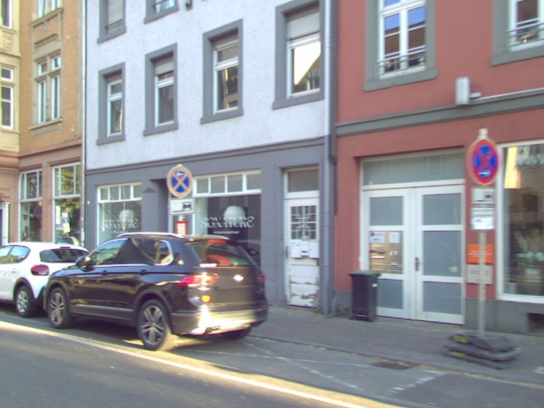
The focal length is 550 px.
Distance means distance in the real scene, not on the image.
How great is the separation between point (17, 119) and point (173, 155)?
361 inches

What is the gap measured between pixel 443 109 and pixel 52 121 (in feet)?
46.4

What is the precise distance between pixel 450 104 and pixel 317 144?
283 centimetres

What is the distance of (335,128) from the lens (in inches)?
438

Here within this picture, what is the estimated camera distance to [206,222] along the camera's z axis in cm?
1453

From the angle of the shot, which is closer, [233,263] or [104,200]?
[233,263]

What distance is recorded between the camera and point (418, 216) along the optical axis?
10.4m

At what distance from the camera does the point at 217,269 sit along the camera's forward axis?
7599 millimetres

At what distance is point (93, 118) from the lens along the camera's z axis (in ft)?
55.7

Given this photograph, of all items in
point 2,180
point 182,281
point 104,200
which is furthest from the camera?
point 2,180

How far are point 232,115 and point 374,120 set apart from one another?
3.84 m

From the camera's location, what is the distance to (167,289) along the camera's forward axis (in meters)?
7.32

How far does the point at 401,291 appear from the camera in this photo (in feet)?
34.6

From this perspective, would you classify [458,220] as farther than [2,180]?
No

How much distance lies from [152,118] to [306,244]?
6.29 metres

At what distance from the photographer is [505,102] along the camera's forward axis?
914 cm

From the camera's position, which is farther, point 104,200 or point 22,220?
point 22,220

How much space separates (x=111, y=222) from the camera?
17467mm

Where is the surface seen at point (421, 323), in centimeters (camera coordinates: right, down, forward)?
(271, 211, 1007)

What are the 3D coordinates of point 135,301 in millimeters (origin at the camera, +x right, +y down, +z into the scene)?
(-1951, 1350, 7753)

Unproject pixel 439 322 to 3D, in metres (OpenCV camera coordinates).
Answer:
(3.01, 2.07, 9.96)

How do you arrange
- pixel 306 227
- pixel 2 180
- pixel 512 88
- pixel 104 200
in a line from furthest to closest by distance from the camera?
pixel 2 180 > pixel 104 200 > pixel 306 227 > pixel 512 88

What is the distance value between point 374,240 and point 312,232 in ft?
7.92
